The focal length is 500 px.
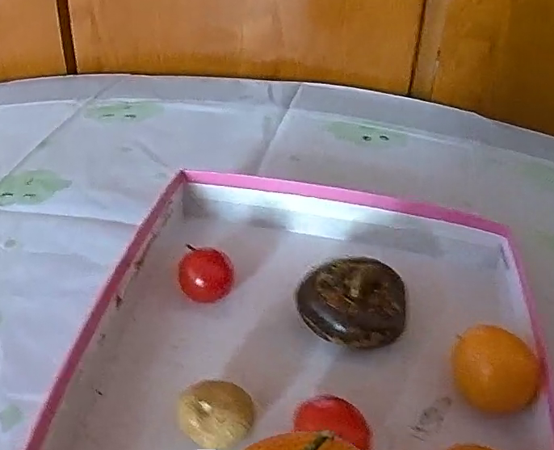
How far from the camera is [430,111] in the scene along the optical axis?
1.432ft

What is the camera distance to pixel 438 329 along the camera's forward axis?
226 mm

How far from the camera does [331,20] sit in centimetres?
44.9

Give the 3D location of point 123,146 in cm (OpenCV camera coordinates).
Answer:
(-11.4, -6.2, 36.0)

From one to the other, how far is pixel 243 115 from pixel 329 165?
98mm

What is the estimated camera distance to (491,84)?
0.449 meters

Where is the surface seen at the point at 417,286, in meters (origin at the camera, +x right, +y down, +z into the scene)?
(0.073, 0.031, 0.249)

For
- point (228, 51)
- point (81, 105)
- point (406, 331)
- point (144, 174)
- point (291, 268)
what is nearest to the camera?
point (406, 331)

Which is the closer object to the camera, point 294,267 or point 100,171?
point 294,267

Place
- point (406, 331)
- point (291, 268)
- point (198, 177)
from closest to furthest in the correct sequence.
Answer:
point (406, 331) → point (291, 268) → point (198, 177)

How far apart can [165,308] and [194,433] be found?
80 mm

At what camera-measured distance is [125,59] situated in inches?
20.05

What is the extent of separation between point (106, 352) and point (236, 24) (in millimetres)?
374

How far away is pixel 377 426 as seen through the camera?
182mm

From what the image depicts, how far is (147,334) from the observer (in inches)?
8.43

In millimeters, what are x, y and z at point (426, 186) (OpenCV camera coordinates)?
(103, -29, 334)

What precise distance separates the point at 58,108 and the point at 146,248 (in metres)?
0.271

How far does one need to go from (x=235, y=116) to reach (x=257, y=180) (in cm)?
14.7

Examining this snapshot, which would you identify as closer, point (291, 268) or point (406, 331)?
point (406, 331)

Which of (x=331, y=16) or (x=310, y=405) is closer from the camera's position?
(x=310, y=405)

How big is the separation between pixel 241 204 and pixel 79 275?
97 millimetres

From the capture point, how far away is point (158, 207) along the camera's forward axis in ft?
0.819

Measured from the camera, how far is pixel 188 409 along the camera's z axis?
0.529ft
